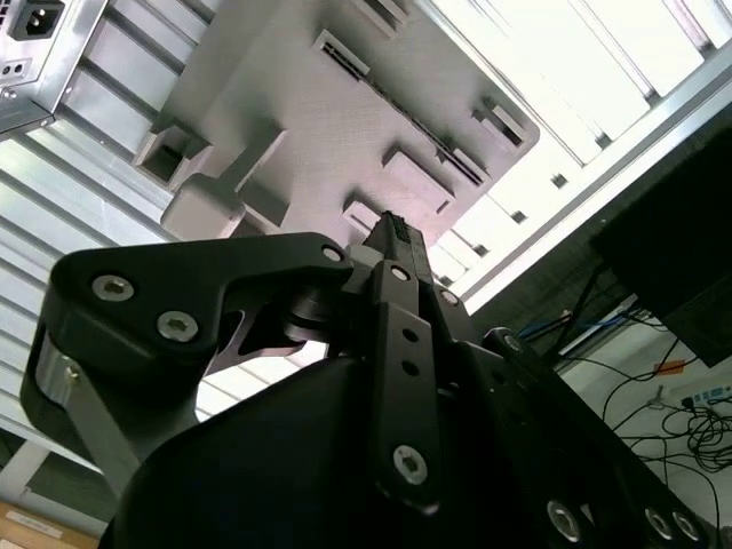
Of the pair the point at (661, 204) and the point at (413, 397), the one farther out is the point at (661, 204).
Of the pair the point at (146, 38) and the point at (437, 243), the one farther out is the point at (437, 243).
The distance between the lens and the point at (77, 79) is 31 centimetres.
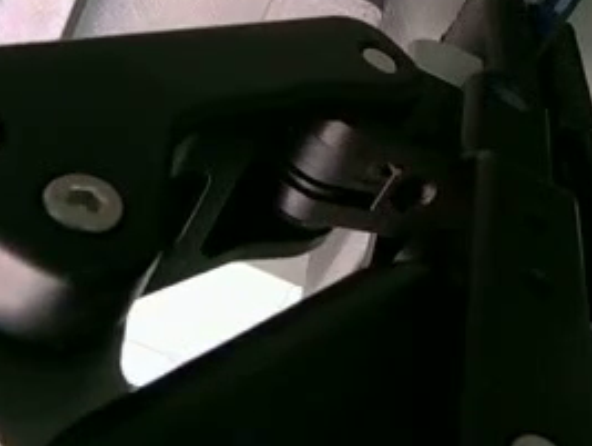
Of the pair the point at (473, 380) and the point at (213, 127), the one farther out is the point at (213, 127).
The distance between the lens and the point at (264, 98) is 10 centimetres.
